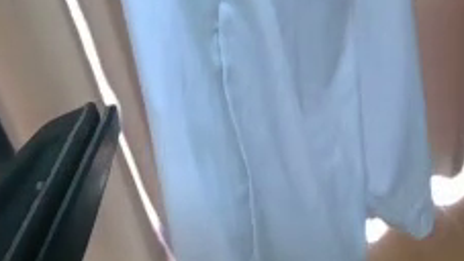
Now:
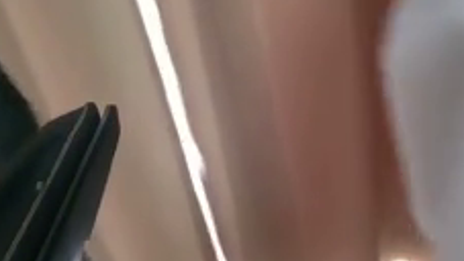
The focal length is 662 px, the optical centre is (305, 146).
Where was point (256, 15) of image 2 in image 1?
out of view
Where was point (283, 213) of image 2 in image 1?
hidden
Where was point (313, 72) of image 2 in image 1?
hidden
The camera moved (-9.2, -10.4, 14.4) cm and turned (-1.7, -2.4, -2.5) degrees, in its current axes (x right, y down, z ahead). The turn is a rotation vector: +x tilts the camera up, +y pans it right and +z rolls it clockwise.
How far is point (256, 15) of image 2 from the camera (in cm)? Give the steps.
Same point in image 1: out of view, so can't triangulate
Depth ≈ 66.0 cm
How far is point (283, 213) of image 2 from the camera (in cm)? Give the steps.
Same point in image 1: hidden, so can't triangulate
Depth ≈ 87.4 cm
